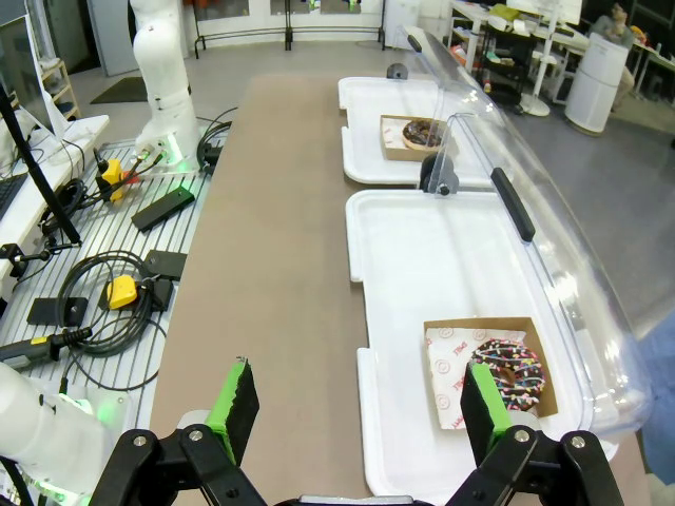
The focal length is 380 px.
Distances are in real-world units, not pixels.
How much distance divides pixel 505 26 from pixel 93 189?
301.8cm

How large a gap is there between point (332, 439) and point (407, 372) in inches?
4.43

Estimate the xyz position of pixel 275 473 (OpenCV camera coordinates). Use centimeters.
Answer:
(-6.3, 21.7, 34.6)

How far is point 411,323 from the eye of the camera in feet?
1.508

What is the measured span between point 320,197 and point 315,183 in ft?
0.127

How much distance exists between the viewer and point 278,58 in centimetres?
338.9

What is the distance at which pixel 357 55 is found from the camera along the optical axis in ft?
11.377

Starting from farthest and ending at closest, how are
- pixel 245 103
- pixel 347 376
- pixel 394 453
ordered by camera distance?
pixel 245 103 → pixel 347 376 → pixel 394 453

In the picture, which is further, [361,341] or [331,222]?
[331,222]

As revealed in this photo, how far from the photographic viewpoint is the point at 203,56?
3.580 m

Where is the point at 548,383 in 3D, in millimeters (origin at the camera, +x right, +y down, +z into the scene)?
(236, 136, 367)

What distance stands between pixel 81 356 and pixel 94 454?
21.2cm

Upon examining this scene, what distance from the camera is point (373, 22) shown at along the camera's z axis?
3692mm

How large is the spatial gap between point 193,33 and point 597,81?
4121 mm

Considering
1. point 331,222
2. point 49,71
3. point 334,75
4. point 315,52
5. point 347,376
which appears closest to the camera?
point 347,376

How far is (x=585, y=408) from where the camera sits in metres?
0.223

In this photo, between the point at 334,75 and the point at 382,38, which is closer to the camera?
the point at 334,75

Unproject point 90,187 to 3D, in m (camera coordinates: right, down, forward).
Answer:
(-0.670, -0.202, 0.869)

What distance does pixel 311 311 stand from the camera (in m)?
0.479

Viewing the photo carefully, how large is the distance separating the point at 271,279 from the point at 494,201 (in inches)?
15.13

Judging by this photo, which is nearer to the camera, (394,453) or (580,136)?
(394,453)

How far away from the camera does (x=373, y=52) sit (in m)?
3.555

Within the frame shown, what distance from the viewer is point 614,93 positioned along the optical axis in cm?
239.6
